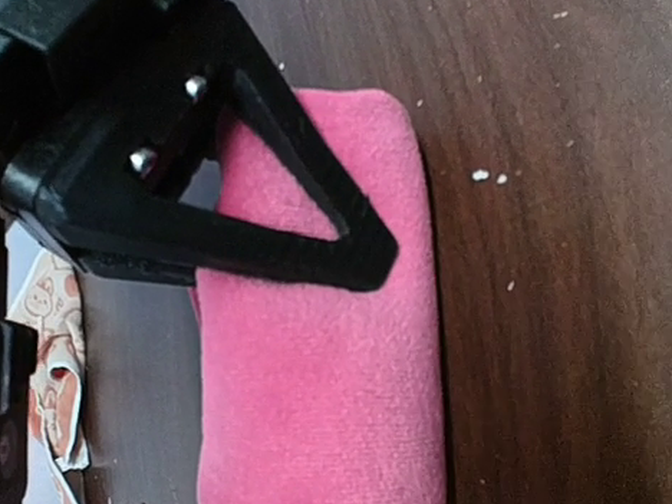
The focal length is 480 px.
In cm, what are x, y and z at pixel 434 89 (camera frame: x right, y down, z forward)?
(3.1, -5.1, 14.5)

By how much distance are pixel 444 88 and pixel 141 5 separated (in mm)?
91

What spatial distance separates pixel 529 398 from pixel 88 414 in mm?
450

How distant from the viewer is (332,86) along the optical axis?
18.3 cm

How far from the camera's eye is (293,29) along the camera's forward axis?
210 mm

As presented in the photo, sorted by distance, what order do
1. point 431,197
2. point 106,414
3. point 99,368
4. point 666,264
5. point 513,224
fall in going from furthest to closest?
point 99,368 > point 106,414 > point 431,197 > point 513,224 > point 666,264

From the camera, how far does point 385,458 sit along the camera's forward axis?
101 mm

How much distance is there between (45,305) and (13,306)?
5.6 cm

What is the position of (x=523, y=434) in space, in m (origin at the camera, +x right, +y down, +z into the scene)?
(0.048, 0.045, 0.110)

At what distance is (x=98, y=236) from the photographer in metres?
0.09

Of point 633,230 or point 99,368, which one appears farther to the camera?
point 99,368

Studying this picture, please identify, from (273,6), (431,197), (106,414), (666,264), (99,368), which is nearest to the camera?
(666,264)

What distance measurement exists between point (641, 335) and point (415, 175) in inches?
2.82

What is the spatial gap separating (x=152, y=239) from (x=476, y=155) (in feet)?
0.29

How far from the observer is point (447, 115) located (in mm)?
140

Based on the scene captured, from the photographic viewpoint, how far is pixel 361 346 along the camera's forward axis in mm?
108

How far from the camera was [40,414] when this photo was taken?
42.2 centimetres

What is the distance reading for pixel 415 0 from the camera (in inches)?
6.05

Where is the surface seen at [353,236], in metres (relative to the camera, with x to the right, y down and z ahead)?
(0.004, -0.004, 0.115)

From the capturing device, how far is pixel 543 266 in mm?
113

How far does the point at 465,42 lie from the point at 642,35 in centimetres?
5.5

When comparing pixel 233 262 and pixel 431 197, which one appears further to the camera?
pixel 431 197

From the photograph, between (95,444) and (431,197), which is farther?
(95,444)
